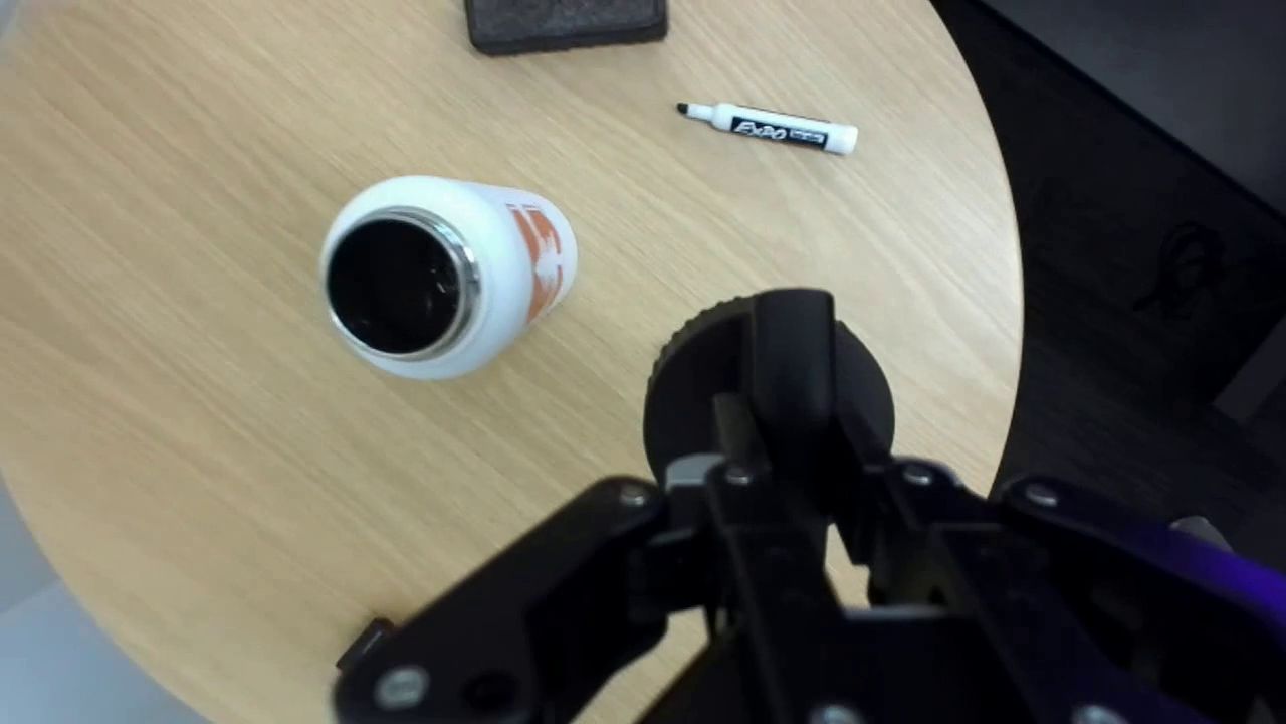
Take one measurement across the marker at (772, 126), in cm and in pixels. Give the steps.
Actual size ≈ 11.7 cm
Edge pixels: (679, 110), (855, 142)
Apparent size = √((855 - 679)² + (142 - 110)²) = 179 px
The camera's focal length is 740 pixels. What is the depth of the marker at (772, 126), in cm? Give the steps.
Distance from the camera = focal length × actual size / apparent size = 740 × 11.7 / 179 = 48.4 cm
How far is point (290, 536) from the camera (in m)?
0.564
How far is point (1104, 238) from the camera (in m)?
1.249
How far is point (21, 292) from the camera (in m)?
0.529
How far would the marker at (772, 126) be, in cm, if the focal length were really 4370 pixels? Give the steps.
Distance from the camera = focal length × actual size / apparent size = 4370 × 11.7 / 179 = 285.6 cm
